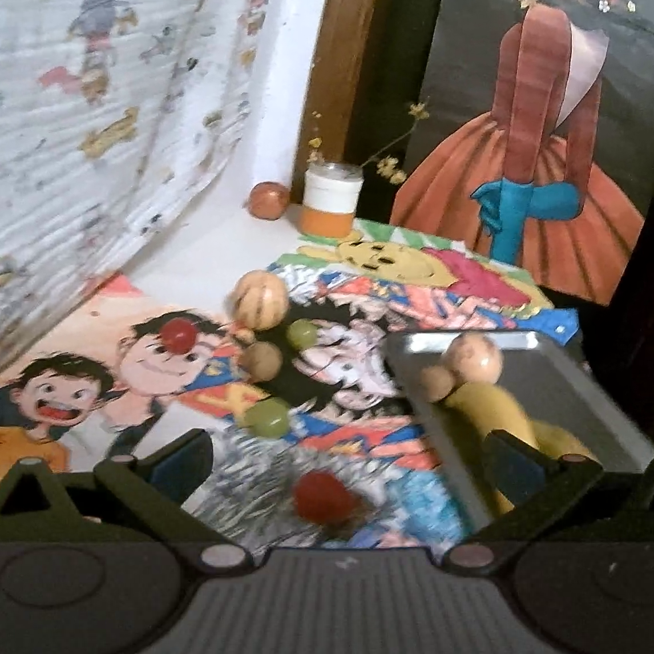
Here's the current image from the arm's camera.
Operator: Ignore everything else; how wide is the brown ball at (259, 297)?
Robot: approx. 50 millimetres
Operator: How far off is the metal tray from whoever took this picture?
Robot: approx. 390 millimetres
